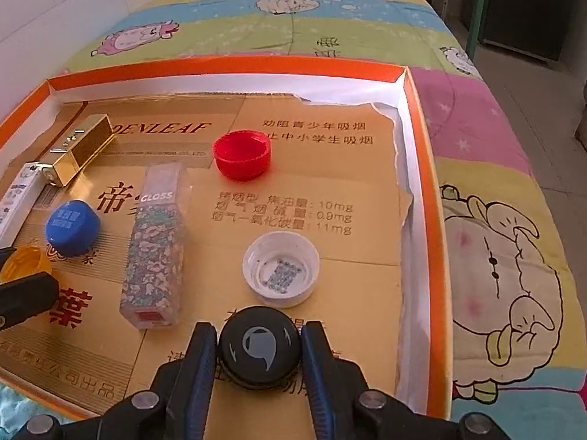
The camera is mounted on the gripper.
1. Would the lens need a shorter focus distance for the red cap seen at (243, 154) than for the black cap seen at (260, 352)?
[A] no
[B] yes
[A]
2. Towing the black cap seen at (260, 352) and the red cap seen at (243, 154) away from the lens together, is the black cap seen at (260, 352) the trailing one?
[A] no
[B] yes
[B]
